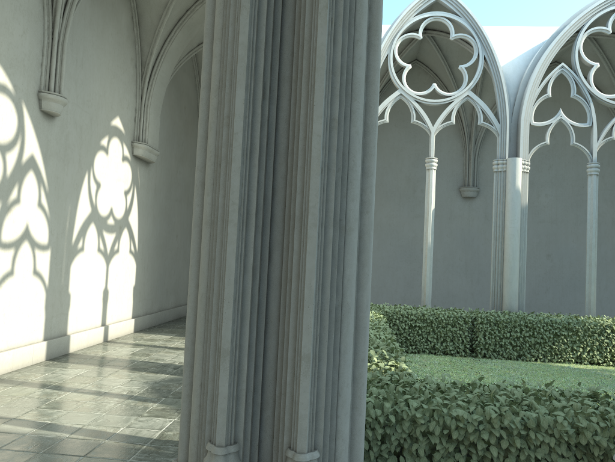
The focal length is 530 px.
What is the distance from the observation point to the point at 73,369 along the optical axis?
7.80m

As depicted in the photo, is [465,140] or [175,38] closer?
[175,38]

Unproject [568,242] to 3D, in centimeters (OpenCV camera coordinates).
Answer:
(738, 31, 1507)

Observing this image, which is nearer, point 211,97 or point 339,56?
point 339,56

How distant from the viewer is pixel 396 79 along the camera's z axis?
11.5 metres

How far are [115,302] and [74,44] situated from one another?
492 centimetres

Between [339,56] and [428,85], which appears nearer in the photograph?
[339,56]

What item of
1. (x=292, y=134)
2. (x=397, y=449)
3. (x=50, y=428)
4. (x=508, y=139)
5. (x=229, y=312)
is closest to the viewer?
(x=229, y=312)

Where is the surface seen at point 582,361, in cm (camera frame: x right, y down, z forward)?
(509, 241, 984)

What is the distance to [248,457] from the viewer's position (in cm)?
278

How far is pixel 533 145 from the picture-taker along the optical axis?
15.3 metres

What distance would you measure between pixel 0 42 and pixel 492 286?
31.6 ft

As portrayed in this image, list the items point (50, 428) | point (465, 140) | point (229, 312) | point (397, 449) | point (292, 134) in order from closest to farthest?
point (229, 312), point (292, 134), point (397, 449), point (50, 428), point (465, 140)

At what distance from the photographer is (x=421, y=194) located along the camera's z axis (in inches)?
611

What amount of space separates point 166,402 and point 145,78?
24.8 ft

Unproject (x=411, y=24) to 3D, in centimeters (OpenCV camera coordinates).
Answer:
(227, -450, 1162)

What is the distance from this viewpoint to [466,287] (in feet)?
50.0

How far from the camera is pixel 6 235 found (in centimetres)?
733

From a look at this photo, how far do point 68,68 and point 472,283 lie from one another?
38.0 feet

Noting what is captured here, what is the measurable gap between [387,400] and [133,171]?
9.34 m

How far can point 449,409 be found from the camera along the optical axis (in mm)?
3430

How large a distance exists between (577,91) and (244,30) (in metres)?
15.2

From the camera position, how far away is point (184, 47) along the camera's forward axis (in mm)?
12121
